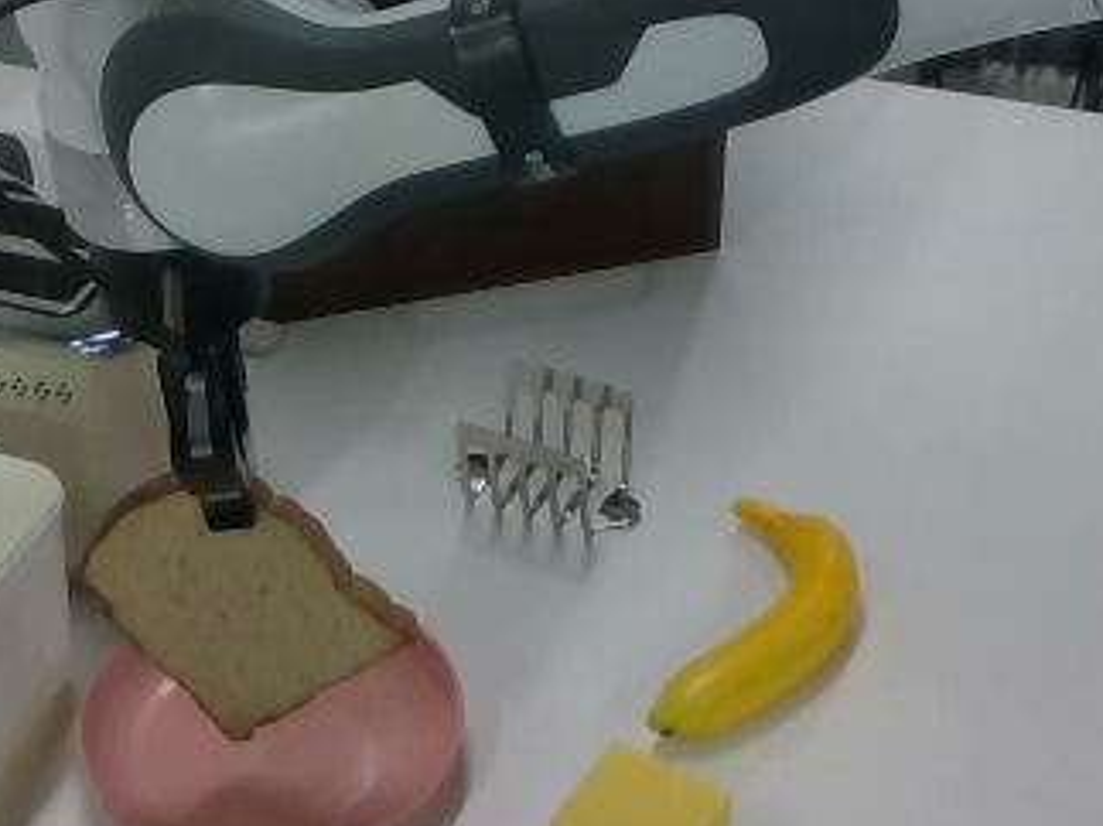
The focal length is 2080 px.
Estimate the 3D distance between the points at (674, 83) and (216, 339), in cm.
28.9
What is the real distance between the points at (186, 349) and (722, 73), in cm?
30.8
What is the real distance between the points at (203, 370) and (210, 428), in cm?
2.4
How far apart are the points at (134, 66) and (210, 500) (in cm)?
31.1
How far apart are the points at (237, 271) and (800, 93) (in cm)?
29.0
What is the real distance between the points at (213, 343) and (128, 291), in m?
0.042
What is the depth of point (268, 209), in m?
0.671
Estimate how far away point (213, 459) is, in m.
0.861
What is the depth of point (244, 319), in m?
0.861
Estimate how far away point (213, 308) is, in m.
0.850
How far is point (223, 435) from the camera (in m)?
0.877
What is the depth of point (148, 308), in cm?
84.9
